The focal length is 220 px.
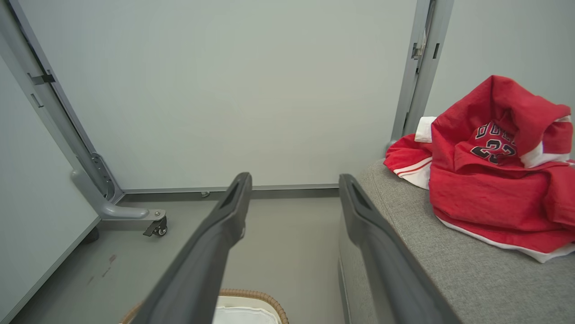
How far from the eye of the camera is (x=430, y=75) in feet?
1.871

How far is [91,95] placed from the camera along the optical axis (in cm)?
61.6

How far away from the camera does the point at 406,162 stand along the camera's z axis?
13.83 inches

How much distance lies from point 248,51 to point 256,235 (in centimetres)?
52.9

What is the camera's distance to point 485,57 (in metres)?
0.535

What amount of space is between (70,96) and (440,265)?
94.0cm

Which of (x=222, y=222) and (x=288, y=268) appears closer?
(x=222, y=222)

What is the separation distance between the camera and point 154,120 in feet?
2.149

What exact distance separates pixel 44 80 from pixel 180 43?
409 millimetres

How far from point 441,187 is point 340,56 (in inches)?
16.76

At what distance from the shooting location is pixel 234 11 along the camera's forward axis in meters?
0.506

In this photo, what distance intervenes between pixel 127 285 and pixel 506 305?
0.770 meters

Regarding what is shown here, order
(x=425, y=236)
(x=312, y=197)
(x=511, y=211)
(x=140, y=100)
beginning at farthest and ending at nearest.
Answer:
(x=312, y=197)
(x=140, y=100)
(x=425, y=236)
(x=511, y=211)

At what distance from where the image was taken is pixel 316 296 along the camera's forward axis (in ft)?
1.723

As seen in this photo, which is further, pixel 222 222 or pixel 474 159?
pixel 474 159

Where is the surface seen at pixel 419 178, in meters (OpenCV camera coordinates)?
(0.197, 0.026, 0.325)

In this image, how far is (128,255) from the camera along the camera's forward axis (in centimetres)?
65.9

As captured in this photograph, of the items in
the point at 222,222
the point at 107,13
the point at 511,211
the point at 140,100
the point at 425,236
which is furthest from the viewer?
the point at 140,100

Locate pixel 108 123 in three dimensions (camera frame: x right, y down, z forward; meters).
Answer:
(-0.552, -0.117, 0.663)

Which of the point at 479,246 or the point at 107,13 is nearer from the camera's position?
the point at 479,246

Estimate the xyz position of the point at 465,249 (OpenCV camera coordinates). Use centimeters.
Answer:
(18.8, 9.3, 22.5)

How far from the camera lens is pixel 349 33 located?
20.70 inches

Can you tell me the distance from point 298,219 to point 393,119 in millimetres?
428
